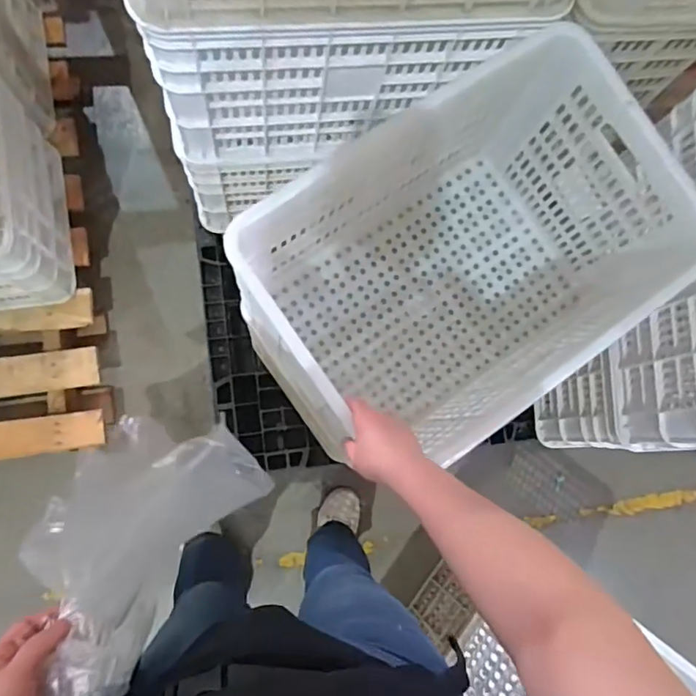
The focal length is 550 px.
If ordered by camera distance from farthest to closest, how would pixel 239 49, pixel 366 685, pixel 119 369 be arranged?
pixel 119 369, pixel 239 49, pixel 366 685

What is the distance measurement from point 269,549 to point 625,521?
870 millimetres

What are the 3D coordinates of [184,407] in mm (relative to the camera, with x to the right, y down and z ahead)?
(-390, 146, 1295)

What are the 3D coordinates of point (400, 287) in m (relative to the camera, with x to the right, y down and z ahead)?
(0.089, -0.100, 0.941)

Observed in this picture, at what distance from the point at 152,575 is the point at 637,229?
0.785 metres

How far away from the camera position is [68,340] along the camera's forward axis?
120.8 centimetres

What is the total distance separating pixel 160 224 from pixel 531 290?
2.851 ft

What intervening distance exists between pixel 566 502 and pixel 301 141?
106.5 centimetres

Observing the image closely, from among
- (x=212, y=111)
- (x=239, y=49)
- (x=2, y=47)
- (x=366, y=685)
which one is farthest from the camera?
(x=2, y=47)

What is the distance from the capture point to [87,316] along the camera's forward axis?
117.8 cm

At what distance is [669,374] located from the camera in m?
0.848

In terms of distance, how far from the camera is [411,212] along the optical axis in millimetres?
966

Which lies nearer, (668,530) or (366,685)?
(366,685)

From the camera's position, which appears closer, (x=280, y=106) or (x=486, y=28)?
(x=486, y=28)

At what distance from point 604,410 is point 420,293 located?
0.394 meters

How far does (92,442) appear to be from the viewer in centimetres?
112.9

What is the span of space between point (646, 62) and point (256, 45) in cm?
55.9

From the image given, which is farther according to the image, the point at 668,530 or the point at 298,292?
the point at 668,530

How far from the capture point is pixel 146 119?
1.374 meters

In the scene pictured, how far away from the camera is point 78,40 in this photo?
1.411 meters

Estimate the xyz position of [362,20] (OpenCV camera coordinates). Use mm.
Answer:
(16, -381, 671)

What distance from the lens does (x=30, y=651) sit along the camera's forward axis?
0.398 metres

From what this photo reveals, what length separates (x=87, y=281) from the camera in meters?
1.197
